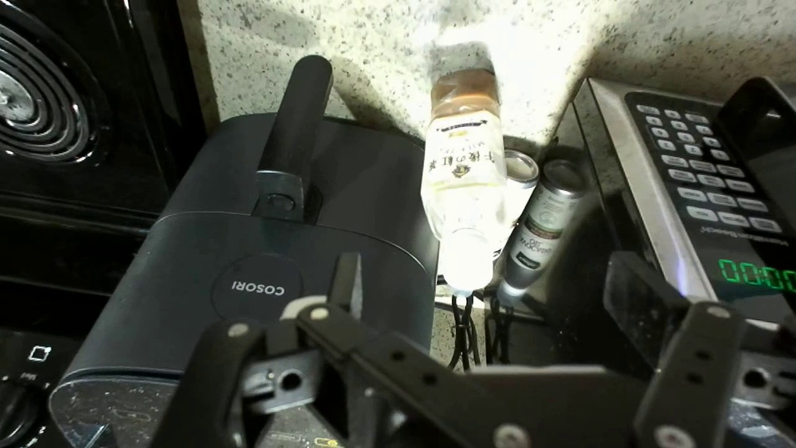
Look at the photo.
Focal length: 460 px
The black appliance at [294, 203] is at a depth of 335 millimetres.
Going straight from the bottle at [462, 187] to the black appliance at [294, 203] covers 124 millimetres.
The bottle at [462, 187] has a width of 56 millimetres.
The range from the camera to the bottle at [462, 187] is 302 millimetres.
